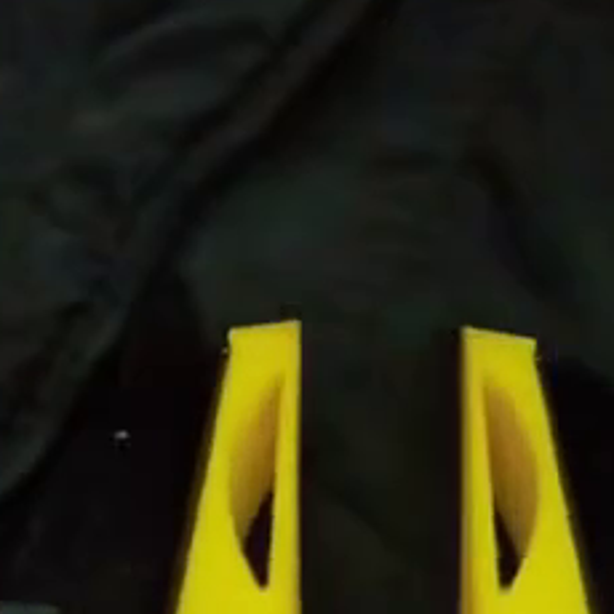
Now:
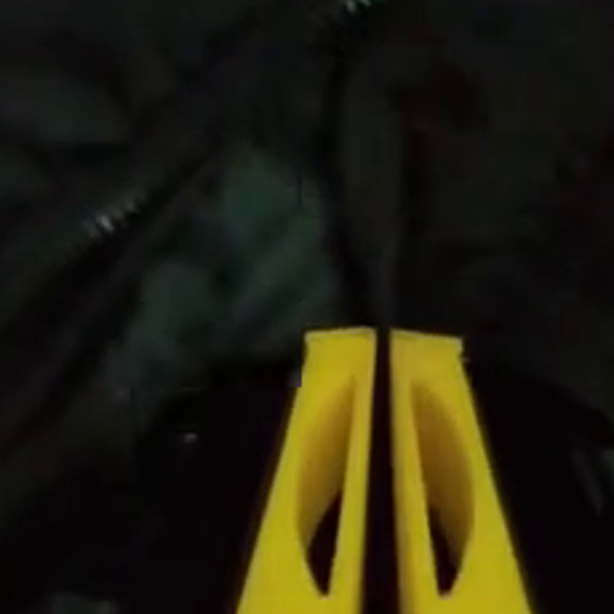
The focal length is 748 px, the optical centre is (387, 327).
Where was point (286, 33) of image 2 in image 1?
[365, 0]
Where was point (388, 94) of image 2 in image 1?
[450, 18]
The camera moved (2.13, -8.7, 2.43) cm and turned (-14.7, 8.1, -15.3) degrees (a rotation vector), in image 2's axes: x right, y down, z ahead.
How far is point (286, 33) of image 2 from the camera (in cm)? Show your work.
Same point in image 1: (365, 0)
Lens distortion: too large to triangulate
Depth ~ 15.9 cm
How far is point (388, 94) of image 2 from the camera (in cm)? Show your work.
Same point in image 1: (450, 18)
Lens distortion: too large to triangulate
Depth ~ 16.2 cm
